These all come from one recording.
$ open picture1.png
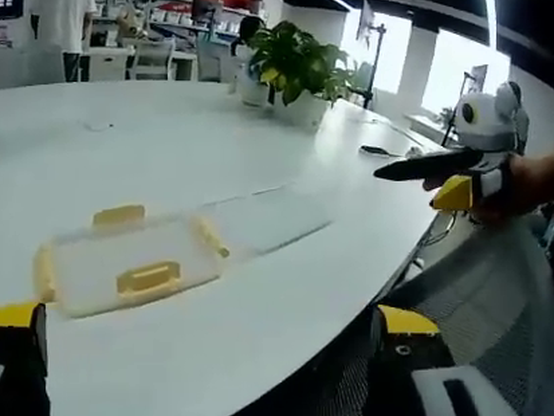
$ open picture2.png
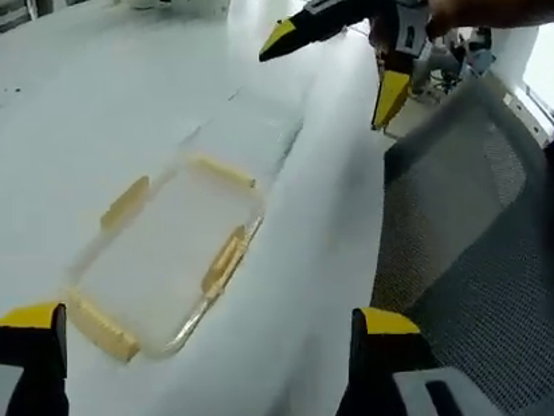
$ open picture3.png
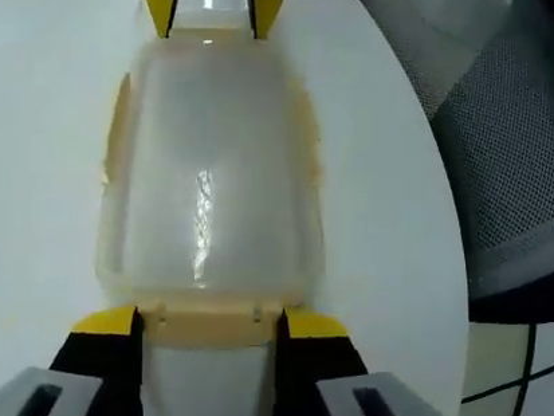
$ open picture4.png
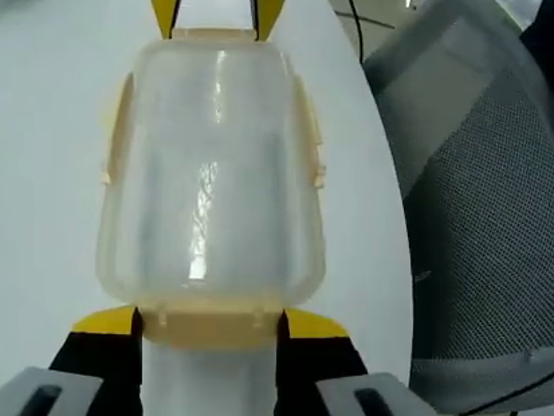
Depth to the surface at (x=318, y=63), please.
305 millimetres
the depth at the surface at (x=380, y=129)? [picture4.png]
285 millimetres
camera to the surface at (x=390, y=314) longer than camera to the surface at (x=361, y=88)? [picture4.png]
no
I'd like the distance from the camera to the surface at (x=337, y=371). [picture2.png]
193 millimetres
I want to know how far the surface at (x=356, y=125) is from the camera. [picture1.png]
1210 millimetres
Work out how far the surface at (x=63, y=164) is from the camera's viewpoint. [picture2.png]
242 millimetres
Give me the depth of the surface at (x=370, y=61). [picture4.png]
341 millimetres
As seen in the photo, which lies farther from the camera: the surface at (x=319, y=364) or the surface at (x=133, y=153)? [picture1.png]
the surface at (x=133, y=153)
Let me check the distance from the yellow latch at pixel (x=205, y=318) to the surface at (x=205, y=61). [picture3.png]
161 millimetres
